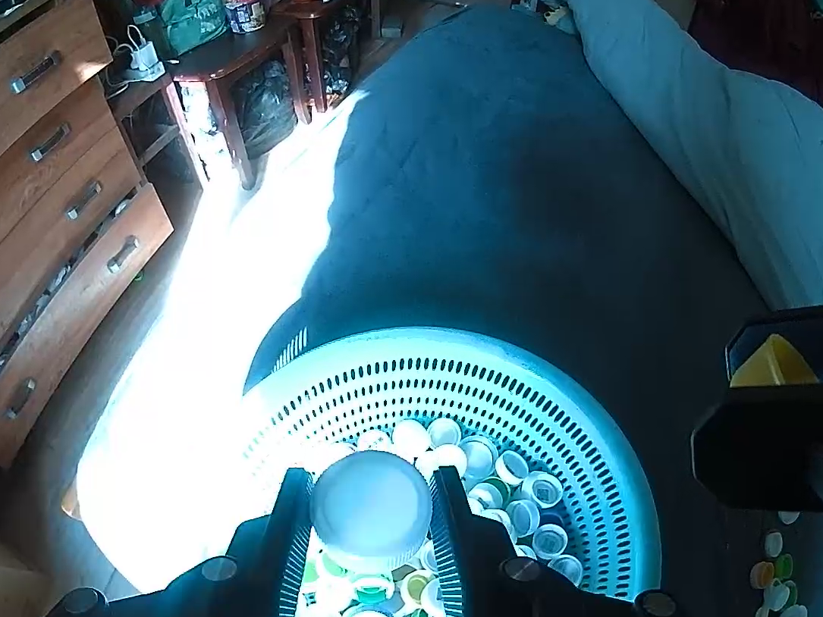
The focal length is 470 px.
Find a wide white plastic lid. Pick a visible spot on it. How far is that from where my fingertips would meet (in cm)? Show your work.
Where the fingertips would meet: at (364, 485), depth ≈ 13.1 cm
Wide white plastic lid: at (370, 508), depth ≈ 11.7 cm
Ahead = object depth − fingertip depth = 11.7 − 13.1 = -1.4 cm
Right of the fingertips ≈ 0.2 cm
Down from the fingertips ≈ 0.3 cm
Distance = √(ahead² + right² + down²) = √((-1.4)² + 0.2² + 0.3²) = 1.4 cm
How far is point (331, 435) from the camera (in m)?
0.403
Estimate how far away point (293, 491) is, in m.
0.112
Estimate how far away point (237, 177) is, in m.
1.260
